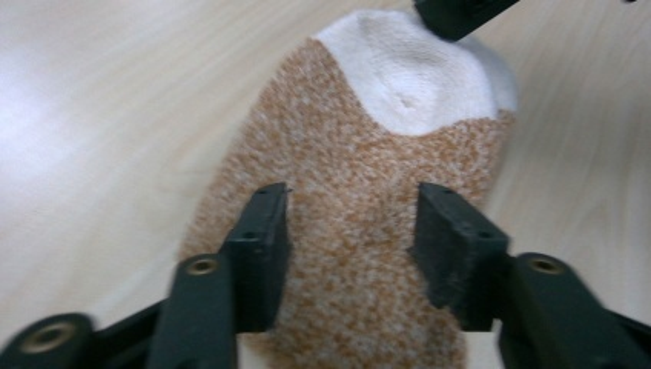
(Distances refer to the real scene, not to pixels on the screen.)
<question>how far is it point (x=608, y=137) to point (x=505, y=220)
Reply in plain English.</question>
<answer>I get 109 mm.</answer>
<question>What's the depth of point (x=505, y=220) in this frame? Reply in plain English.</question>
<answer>Roughly 178 mm.</answer>
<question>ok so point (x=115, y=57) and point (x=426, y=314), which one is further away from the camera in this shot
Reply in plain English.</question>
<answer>Point (x=115, y=57) lies farther out.</answer>
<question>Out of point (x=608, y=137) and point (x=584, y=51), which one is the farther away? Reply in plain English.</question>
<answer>Looks like point (x=584, y=51).</answer>
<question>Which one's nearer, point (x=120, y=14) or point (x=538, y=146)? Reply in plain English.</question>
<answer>I'd say point (x=538, y=146).</answer>
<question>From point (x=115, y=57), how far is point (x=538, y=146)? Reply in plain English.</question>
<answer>279 mm or so.</answer>
